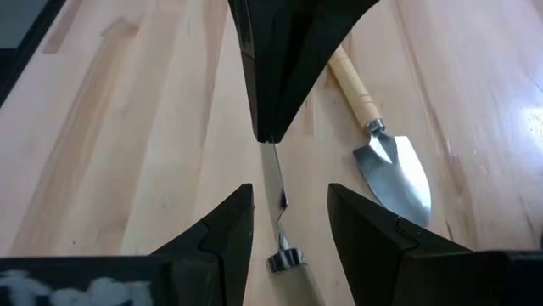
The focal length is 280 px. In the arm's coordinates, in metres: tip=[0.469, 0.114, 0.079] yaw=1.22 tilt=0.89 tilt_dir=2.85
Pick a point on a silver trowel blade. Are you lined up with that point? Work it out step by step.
Silver trowel blade: at (387, 160)
Where the gripper would land if it went straight down: (295, 243)
Gap right in the image: about 0.073 m
Gap up in the image: about 0.061 m
Image right, in the arm's axes = (cos(yaw), sin(yaw)) = (cos(1.22), sin(1.22)) = (0.344, 0.939)
Image up, in the arm's axes = (-sin(yaw), cos(yaw)) = (-0.939, 0.344)
Move = gap right * image right + gap up * image up = 0.073 * (0.344, 0.939) + 0.061 * (-0.939, 0.344) = (-0.032, 0.090) m
Goal = tip + move = (0.469, 0.114) + (-0.032, 0.090) = (0.437, 0.204) m
Distance to move = sqrt((-0.032)^2 + 0.090^2) = 0.096 m
Lined up (within 0.02 m)? 0.096 >= 0.02, so no
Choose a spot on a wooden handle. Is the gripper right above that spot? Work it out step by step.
Wooden handle: at (359, 98)
Where the gripper would land if it went straight down: (295, 243)
Gap right in the image: about 0.057 m
Gap up in the image: about 0.111 m
Image right, in the arm's axes = (cos(yaw), sin(yaw)) = (cos(1.22), sin(1.22)) = (0.344, 0.939)
Image up, in the arm's axes = (-sin(yaw), cos(yaw)) = (-0.939, 0.344)
Move = gap right * image right + gap up * image up = 0.057 * (0.344, 0.939) + 0.111 * (-0.939, 0.344) = (-0.085, 0.092) m
Goal = tip + move = (0.469, 0.114) + (-0.085, 0.092) = (0.384, 0.206) m
Distance to move = sqrt((-0.085)^2 + 0.092^2) = 0.125 m
Lined up (within 0.02 m)? 0.125 >= 0.02, so no
